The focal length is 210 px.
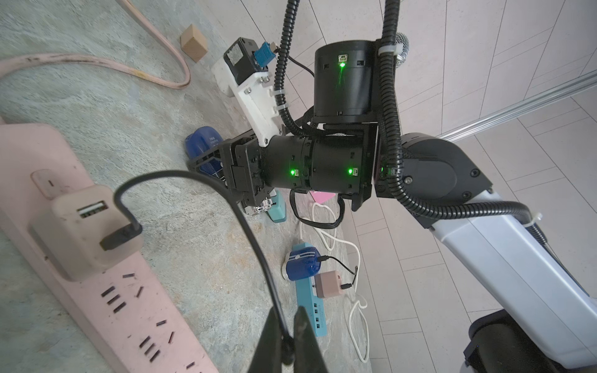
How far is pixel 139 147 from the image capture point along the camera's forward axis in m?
0.219

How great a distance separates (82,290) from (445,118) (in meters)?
1.019

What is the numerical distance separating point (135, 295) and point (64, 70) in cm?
19.2

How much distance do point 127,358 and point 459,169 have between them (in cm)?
28.8

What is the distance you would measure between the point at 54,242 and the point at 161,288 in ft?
0.266

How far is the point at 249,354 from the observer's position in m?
0.259

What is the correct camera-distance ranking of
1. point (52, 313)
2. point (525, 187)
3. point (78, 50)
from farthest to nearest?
1. point (525, 187)
2. point (78, 50)
3. point (52, 313)

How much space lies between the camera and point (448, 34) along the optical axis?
0.532 m

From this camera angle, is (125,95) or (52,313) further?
(125,95)

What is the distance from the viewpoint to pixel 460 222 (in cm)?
18.9

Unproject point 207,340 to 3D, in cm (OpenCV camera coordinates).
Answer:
(-8.6, 14.2, 22.0)

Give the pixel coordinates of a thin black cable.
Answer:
[249, 232]

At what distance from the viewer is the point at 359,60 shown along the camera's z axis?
0.529 ft

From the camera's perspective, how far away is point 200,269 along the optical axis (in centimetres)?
23.7

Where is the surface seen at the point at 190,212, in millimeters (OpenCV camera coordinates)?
(-119, 18, 249)

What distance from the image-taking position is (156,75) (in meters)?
0.269

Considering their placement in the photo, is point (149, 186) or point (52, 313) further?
point (149, 186)

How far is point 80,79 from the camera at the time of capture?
0.626 feet
